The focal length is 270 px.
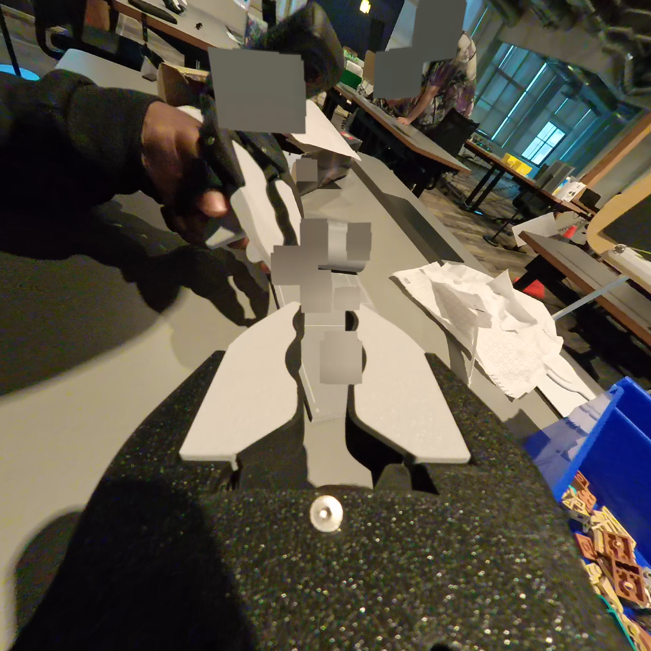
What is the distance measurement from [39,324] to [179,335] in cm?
8.4

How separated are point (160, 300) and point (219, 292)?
0.05 metres

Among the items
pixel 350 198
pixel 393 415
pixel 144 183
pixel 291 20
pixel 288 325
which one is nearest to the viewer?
pixel 393 415

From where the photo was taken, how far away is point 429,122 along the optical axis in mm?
2688

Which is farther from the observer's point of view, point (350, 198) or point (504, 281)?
point (350, 198)

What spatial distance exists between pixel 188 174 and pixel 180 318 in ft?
0.37

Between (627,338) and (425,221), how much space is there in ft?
5.75

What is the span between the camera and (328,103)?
3.71 metres

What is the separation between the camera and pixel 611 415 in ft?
0.79

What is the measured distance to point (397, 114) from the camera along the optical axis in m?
2.90

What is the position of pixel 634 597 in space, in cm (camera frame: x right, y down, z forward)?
(22.4, 19.7, 19.8)

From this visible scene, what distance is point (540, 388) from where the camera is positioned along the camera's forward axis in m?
0.37

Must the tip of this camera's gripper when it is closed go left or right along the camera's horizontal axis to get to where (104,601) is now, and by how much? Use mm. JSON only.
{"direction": "left", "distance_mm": 32}

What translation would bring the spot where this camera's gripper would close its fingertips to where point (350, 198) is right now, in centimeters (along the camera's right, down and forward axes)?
(5.0, -24.9, 41.4)

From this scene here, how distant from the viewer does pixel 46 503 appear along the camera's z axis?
0.438 feet

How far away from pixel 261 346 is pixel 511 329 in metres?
0.37

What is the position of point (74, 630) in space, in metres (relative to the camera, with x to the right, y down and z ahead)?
(-0.035, 0.042, 0.038)

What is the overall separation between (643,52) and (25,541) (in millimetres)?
8061

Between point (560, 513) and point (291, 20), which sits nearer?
point (560, 513)

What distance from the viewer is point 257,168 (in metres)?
0.20

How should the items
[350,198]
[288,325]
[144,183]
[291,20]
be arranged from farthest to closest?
[350,198], [144,183], [291,20], [288,325]

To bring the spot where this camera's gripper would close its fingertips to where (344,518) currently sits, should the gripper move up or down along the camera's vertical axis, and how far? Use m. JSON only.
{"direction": "down", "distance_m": 0.045}

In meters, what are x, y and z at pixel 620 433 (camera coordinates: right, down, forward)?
(0.255, 0.093, 0.235)

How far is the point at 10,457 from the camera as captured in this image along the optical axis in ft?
0.46

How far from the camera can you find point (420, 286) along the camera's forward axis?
41.0cm

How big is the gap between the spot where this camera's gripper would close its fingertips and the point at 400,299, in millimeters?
262

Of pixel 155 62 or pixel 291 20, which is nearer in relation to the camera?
pixel 291 20
